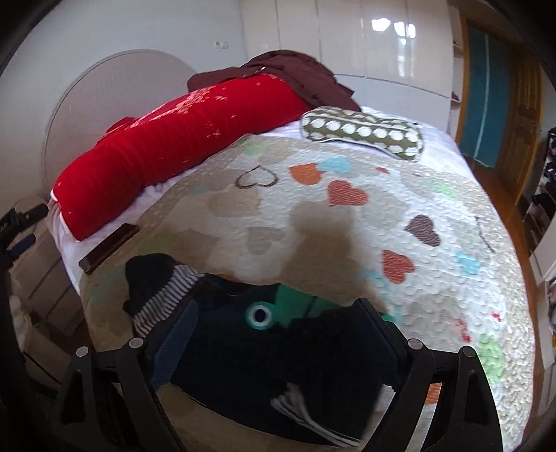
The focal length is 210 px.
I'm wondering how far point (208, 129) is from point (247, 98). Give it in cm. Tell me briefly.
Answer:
approx 19 cm
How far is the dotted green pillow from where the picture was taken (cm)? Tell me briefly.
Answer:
55 cm, roughly.
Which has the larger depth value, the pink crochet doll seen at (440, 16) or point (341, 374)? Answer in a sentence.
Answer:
I don't see a pink crochet doll.
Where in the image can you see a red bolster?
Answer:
(167, 153)
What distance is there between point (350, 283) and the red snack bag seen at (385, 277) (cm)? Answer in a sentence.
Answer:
I can't tell, because I don't see any red snack bag.
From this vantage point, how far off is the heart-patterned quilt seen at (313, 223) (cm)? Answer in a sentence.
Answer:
Its depth is about 34 cm.
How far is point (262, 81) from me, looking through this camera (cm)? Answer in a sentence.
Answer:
Its depth is about 64 cm.
